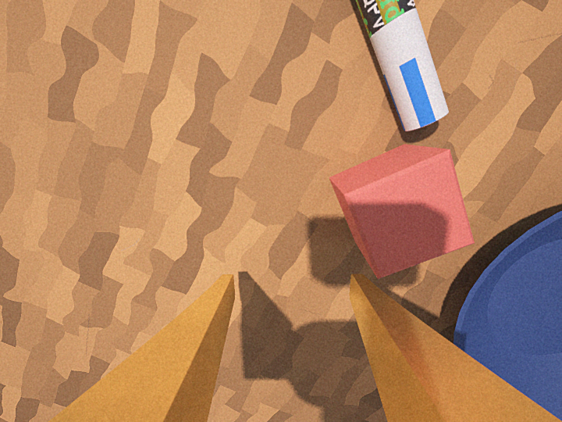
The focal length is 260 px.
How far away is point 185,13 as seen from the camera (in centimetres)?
11.3

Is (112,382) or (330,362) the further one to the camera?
(330,362)

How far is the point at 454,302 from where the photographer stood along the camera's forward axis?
0.154m

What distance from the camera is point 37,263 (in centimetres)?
15.3

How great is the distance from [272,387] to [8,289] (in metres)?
0.180

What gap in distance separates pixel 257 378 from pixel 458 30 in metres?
0.225

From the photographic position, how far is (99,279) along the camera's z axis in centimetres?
15.5

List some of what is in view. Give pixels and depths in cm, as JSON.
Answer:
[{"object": "battery", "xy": [404, 60], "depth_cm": 10.1}, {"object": "cube", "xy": [403, 207], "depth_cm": 9.6}]

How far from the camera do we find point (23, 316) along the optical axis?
16.4 centimetres

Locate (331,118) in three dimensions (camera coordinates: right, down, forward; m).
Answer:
(0.025, -0.045, 0.124)

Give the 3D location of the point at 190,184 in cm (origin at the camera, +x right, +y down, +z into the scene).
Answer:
(-4.8, -1.4, 13.6)

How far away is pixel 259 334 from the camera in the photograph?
6.47 inches

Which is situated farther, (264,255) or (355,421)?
(355,421)

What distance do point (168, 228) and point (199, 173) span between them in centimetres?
3.7

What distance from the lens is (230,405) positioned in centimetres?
18.4

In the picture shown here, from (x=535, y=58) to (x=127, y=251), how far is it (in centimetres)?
22.6

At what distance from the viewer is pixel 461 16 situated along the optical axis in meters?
0.111
